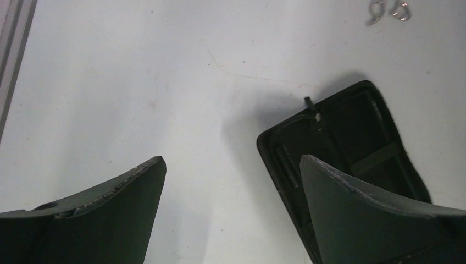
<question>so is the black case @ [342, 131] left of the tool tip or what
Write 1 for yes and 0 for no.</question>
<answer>0</answer>
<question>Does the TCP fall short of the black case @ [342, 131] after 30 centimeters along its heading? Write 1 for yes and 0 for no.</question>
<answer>0</answer>
